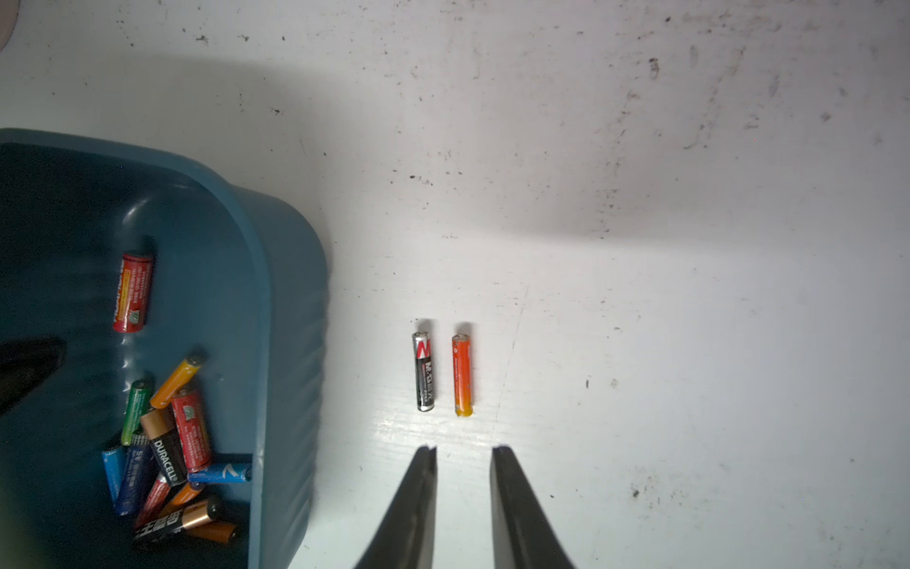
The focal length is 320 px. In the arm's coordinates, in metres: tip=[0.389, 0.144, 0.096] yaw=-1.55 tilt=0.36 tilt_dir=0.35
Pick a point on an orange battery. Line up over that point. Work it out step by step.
Orange battery: pixel (459, 340)
Spot straight below the gripper: (475, 357)
Gap right in the picture: about -0.009 m
Gap up in the picture: about 0.011 m
Picture right, in the arm's axes = (cos(yaw), sin(yaw)) = (cos(-1.55), sin(-1.55)) = (0.021, -1.000)
Picture up, in the arm's axes = (-sin(yaw), cos(yaw)) = (1.000, 0.021)
Move = gap right * picture right + gap up * picture up = -0.009 * (0.021, -1.000) + 0.011 * (1.000, 0.021) = (0.011, 0.009) m
Target = tip + move = (0.389, 0.144) + (0.011, 0.009) = (0.400, 0.153) m
Length of the move = sqrt(0.011^2 + 0.009^2) = 0.014 m
Already lined up (within 0.02 m)? 0.014 < 0.02, so yes
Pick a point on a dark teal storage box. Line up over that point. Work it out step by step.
Dark teal storage box: pixel (93, 198)
Spot straight below the gripper: (475, 357)
Gap right in the picture: about -0.226 m
Gap up in the picture: about 0.085 m
Picture right, in the arm's axes = (cos(yaw), sin(yaw)) = (cos(-1.55), sin(-1.55)) = (0.021, -1.000)
Picture up, in the arm's axes = (-sin(yaw), cos(yaw)) = (1.000, 0.021)
Move = gap right * picture right + gap up * picture up = -0.226 * (0.021, -1.000) + 0.085 * (1.000, 0.021) = (0.080, 0.228) m
Target = tip + move = (0.389, 0.144) + (0.080, 0.228) = (0.469, 0.372) m
Length of the move = sqrt(0.080^2 + 0.228^2) = 0.242 m
Already lined up (within 0.02 m)? 0.242 >= 0.02, so no
